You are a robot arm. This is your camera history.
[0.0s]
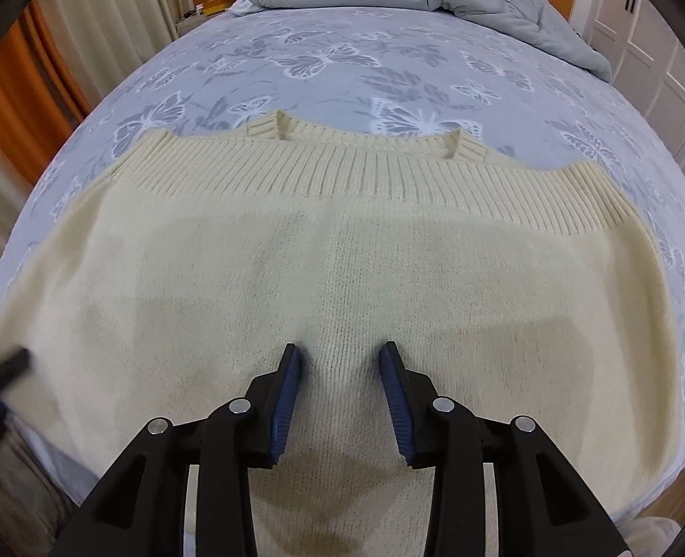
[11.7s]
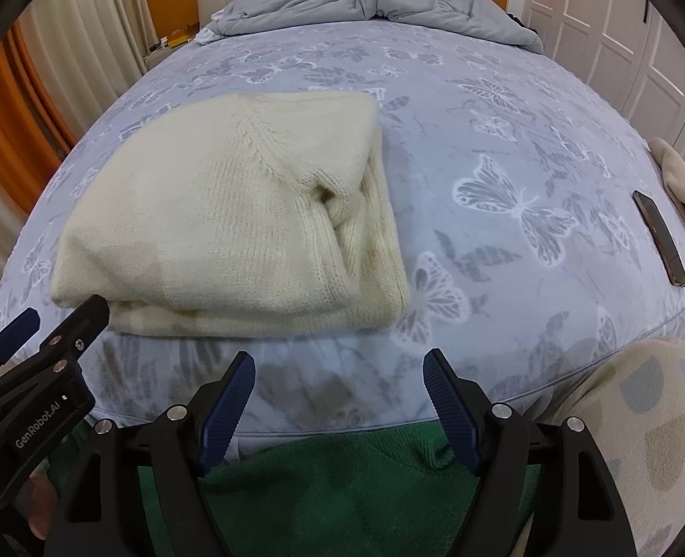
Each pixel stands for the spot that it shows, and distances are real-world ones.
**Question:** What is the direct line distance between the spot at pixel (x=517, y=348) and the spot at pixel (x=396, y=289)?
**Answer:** 98 mm.

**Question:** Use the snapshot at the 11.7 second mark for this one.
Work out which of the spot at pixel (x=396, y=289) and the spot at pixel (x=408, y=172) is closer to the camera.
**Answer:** The spot at pixel (x=396, y=289).

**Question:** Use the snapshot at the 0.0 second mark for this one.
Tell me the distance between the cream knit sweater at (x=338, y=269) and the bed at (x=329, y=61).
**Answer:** 346 mm.

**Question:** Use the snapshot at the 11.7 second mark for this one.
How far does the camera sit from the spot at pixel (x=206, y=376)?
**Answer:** 161 mm.

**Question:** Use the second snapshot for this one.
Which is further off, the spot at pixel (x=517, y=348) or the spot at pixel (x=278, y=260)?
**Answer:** The spot at pixel (x=517, y=348).

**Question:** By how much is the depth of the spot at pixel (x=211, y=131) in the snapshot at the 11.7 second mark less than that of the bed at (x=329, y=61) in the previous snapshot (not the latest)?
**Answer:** 141 mm.

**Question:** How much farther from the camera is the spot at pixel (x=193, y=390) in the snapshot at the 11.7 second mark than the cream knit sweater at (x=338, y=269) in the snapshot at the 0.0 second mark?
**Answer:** 28 mm.

